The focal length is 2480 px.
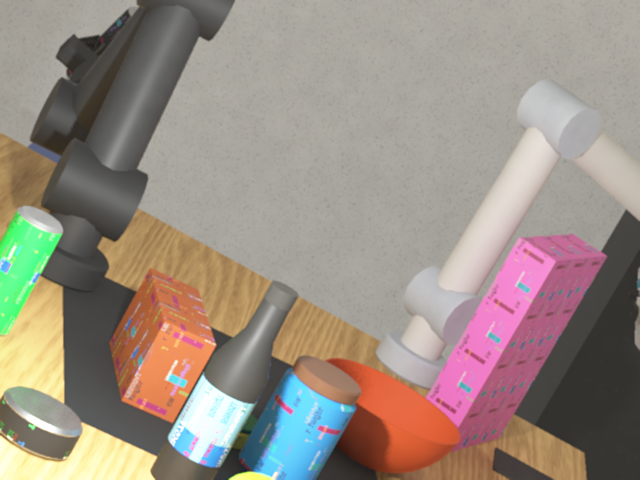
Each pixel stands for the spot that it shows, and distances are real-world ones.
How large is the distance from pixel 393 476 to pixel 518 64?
3232 mm

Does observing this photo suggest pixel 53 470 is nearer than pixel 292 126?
Yes

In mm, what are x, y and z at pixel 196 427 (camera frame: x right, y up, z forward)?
(-122, -185, 2443)

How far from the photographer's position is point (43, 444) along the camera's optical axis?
2355 millimetres

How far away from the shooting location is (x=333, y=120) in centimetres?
612.7

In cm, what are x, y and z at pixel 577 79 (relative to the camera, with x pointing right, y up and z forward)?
(61.9, 38.6, 595.8)

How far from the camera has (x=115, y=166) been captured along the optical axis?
2867 millimetres

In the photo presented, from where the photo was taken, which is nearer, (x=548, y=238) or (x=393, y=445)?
(x=393, y=445)

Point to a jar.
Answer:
(301, 421)

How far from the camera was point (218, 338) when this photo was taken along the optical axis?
299.7 centimetres

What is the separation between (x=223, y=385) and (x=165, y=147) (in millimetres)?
3848

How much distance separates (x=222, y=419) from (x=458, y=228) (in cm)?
366.8

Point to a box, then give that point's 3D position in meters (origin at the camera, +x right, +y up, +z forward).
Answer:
(161, 345), at (-0.167, -0.111, 2.607)

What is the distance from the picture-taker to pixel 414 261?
20.055 ft

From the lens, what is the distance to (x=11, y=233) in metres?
2.579

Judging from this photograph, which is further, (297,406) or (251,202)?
(251,202)

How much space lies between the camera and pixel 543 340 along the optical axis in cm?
313.3

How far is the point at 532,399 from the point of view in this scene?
530.1cm

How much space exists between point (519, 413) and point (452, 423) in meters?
2.492
